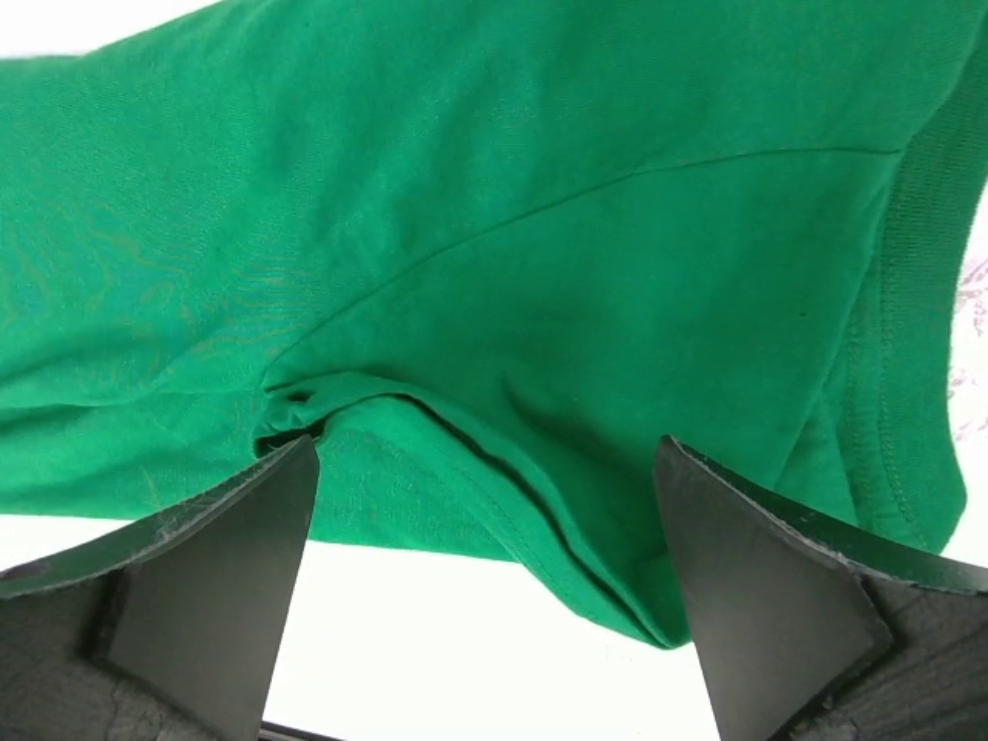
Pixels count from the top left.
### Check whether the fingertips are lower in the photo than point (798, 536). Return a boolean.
False

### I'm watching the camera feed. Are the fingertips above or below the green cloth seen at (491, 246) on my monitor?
Below

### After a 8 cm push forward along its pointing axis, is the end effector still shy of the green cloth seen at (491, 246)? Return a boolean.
False

